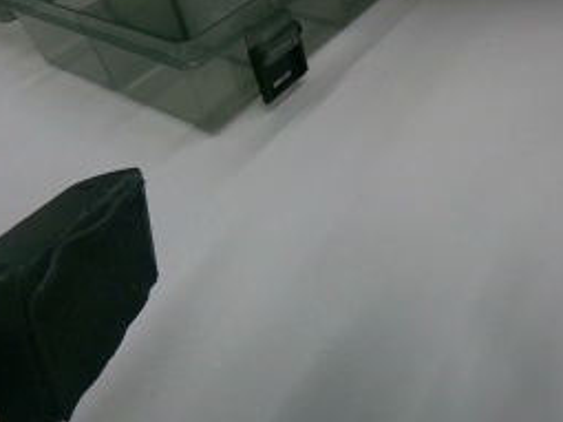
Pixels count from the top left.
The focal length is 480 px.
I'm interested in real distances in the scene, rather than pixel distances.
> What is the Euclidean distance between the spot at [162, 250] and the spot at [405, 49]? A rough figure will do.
roughly 15 centimetres
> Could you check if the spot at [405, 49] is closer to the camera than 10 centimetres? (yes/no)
no
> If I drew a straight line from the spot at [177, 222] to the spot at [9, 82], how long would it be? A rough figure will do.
roughly 15 centimetres
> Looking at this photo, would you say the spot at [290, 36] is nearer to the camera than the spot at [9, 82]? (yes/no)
yes
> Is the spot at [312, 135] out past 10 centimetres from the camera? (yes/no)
yes
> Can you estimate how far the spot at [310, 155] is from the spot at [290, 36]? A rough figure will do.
roughly 5 centimetres
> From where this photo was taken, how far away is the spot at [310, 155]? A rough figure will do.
roughly 18 centimetres
